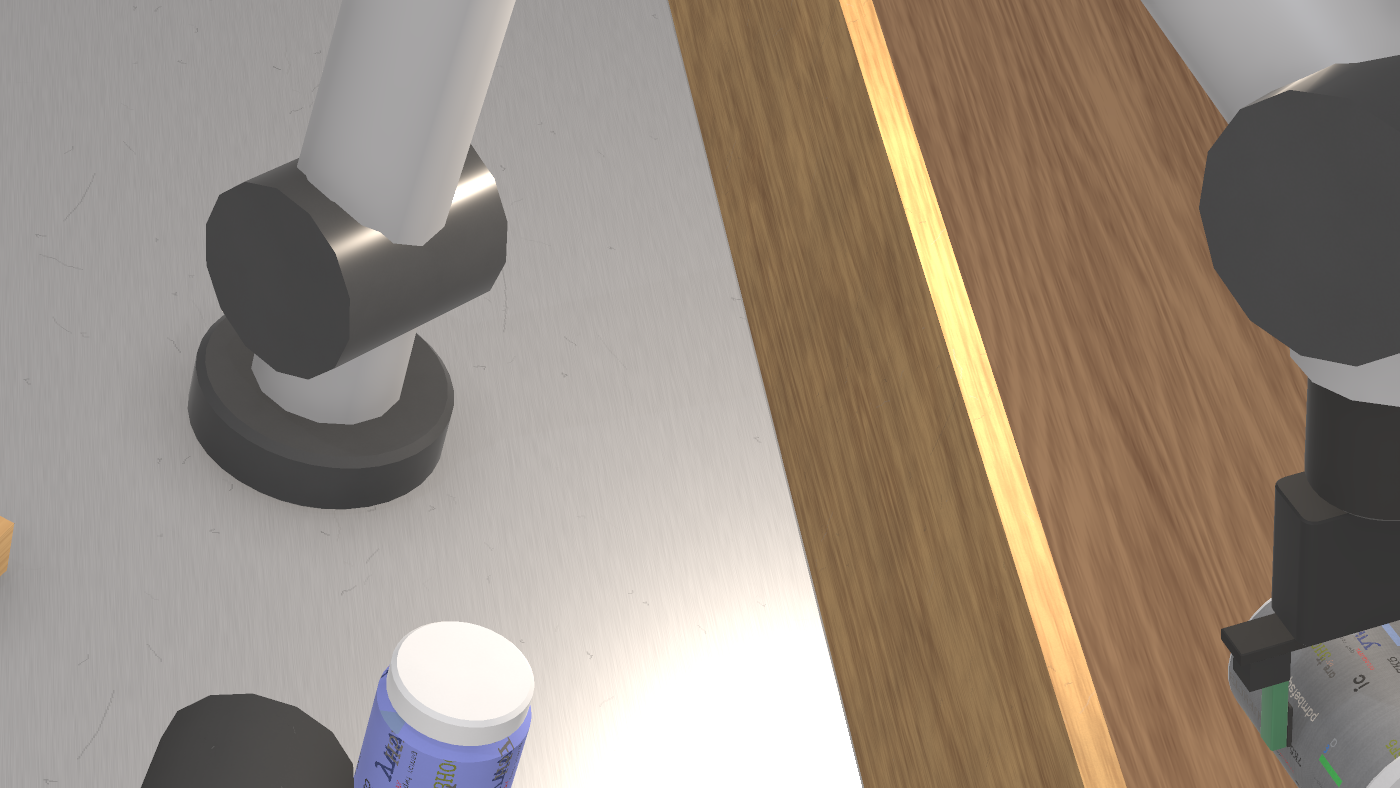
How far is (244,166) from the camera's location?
1846 mm

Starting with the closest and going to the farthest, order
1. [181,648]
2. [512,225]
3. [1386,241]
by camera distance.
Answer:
[1386,241]
[181,648]
[512,225]

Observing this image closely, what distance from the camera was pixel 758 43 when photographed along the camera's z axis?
204.1 cm

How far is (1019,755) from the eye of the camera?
1.548 metres

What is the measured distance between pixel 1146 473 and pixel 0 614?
4.794ft

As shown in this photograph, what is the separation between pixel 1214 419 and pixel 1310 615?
5.480ft

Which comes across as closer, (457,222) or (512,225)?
(457,222)

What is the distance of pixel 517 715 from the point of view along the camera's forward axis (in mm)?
1390

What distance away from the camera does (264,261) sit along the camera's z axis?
5.230 ft

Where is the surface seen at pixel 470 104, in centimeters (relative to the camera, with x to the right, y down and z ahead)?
(-10.3, -13.0, 154.3)

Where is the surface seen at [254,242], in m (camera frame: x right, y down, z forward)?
(-0.207, -0.071, 1.594)

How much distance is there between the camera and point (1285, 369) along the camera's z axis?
3.001 meters

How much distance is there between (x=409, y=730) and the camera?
4.559 feet

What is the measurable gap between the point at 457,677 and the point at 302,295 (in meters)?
0.263

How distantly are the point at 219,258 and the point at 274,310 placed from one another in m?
0.039

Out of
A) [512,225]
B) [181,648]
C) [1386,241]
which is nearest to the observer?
[1386,241]

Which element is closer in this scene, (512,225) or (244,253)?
(244,253)

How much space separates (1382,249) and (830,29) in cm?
80.5

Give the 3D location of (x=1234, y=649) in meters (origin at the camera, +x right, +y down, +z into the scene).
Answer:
(0.200, 0.095, 1.280)

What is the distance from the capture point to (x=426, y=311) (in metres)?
1.619

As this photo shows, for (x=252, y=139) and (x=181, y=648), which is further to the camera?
(x=252, y=139)

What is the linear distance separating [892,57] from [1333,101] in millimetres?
2111

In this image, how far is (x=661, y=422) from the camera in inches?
69.68
